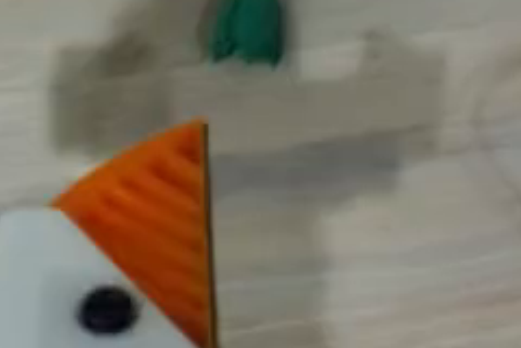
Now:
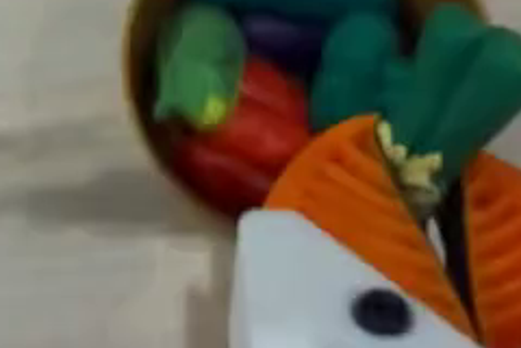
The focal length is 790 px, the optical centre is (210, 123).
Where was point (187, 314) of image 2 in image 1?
out of view
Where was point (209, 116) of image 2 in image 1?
out of view
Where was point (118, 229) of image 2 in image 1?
out of view
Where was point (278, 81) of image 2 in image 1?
out of view
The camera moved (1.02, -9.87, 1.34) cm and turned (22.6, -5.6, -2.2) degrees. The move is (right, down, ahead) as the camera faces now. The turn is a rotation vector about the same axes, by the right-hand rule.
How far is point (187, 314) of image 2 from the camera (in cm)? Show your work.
Same point in image 1: out of view, so can't triangulate
Depth by eye ≈ 36.9 cm
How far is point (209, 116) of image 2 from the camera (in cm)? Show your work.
Same point in image 1: out of view, so can't triangulate
Depth by eye ≈ 27.5 cm
